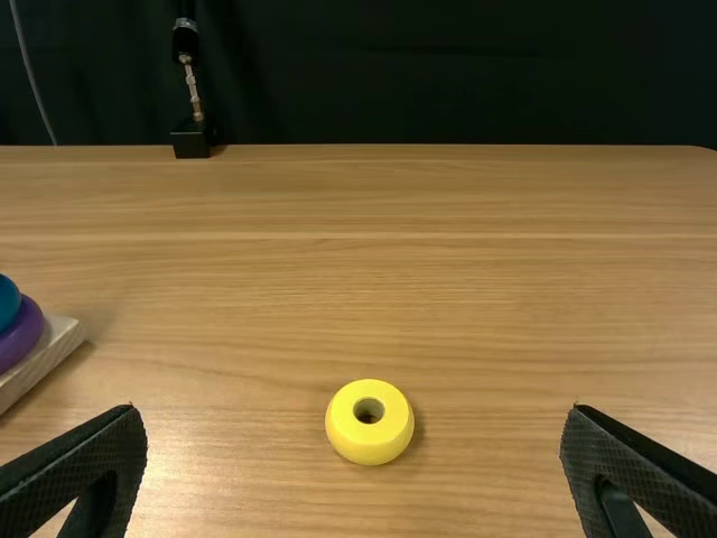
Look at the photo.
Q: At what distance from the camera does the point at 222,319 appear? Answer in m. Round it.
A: 0.33 m.
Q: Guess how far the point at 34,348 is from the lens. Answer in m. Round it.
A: 0.27 m.
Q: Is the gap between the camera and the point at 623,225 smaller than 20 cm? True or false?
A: False.
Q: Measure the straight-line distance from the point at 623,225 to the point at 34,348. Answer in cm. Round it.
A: 50 cm.
